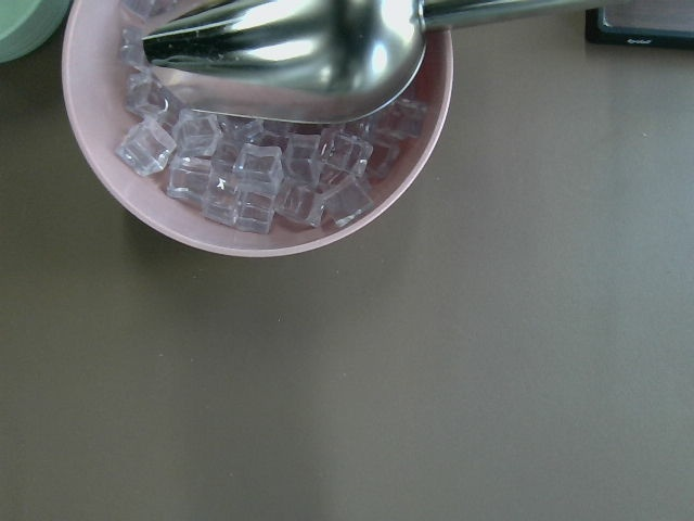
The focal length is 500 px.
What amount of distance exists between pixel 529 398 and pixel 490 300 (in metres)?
0.07

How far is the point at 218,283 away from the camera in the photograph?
0.35 metres

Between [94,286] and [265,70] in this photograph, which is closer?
[265,70]

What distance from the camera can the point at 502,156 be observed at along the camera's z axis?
34.9 cm

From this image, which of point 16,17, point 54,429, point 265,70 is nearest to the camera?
point 265,70

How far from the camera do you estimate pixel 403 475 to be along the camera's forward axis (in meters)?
0.34

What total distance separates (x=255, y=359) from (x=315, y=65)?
195mm

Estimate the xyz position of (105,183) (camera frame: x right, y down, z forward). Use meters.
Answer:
(-0.122, -0.038, 0.252)

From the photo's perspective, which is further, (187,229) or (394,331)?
(394,331)

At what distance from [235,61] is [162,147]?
6.6cm

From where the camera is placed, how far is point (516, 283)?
1.132 feet

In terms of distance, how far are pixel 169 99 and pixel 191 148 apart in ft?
0.10

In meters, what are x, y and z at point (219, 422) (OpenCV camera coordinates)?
(-0.088, 0.112, 0.342)

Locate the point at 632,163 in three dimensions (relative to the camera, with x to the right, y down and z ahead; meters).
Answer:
(0.198, -0.067, 0.349)

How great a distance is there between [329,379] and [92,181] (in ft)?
0.70

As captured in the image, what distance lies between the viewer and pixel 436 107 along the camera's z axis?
260 mm

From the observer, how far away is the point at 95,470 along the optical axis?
340mm

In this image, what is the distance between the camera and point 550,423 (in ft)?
1.12

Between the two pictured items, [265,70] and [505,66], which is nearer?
[265,70]

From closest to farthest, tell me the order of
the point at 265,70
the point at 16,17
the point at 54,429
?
1. the point at 265,70
2. the point at 16,17
3. the point at 54,429

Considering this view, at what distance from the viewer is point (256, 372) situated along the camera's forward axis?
34.3 centimetres

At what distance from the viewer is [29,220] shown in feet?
1.14

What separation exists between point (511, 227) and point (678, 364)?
147mm
